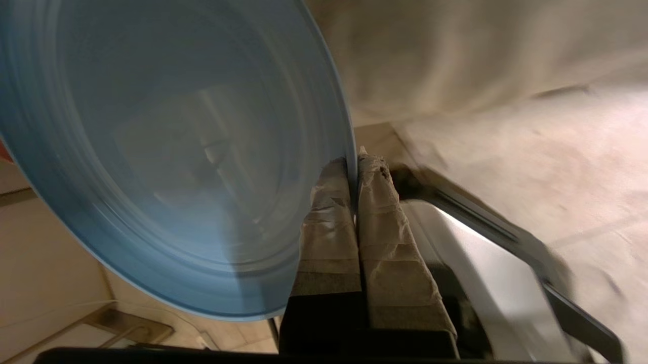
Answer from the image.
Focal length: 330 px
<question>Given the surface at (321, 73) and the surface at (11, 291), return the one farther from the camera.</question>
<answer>The surface at (11, 291).</answer>
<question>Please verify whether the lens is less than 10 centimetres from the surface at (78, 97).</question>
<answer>No.</answer>
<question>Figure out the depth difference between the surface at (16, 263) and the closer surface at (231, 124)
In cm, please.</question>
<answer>134.8 centimetres.</answer>
